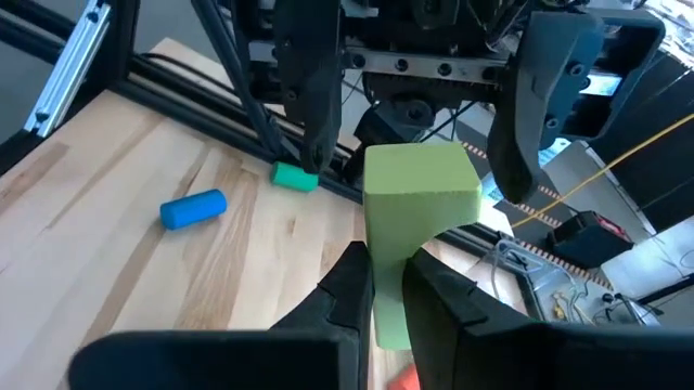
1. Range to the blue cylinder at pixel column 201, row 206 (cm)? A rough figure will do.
Depth: 37 cm.
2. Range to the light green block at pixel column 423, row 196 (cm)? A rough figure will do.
Depth: 9 cm.
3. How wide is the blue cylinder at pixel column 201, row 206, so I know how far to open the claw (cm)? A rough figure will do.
About 3 cm, judging by the image.
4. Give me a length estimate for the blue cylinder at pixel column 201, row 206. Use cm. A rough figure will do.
Approximately 7 cm.
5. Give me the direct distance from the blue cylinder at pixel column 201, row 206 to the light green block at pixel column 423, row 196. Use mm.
roughly 338 mm
